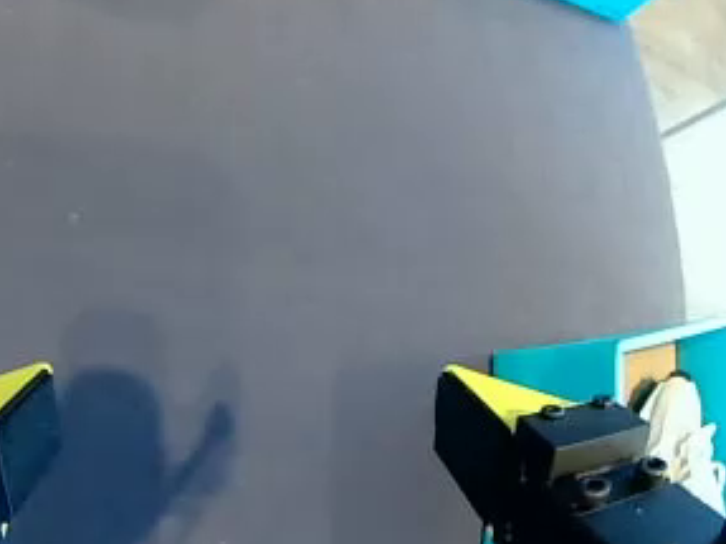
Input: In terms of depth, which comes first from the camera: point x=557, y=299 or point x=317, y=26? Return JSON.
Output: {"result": "point x=317, y=26"}
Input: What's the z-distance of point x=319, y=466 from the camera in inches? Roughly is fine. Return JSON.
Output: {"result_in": 15}
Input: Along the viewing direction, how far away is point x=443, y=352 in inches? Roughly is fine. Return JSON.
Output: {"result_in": 17}
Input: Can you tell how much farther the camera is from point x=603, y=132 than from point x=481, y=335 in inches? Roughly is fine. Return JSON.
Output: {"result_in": 5}
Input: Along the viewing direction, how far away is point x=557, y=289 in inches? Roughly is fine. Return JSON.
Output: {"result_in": 20}
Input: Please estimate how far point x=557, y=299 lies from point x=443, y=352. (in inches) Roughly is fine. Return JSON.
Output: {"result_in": 6}
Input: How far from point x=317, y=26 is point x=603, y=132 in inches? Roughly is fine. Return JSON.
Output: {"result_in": 14}
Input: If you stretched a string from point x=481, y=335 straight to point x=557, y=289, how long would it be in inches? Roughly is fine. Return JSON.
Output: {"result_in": 4}
